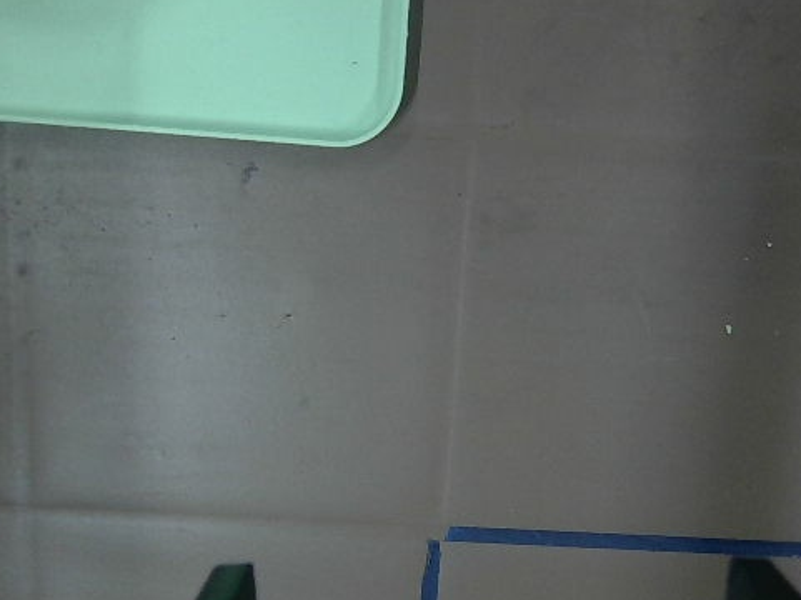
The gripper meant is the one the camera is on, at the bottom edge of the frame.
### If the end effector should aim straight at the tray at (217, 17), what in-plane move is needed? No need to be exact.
For the TCP to aim directly at the tray at (217, 17), the required in-plane correction is 13 centimeters left and 18 centimeters up.

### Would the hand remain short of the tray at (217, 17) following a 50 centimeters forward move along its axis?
No.

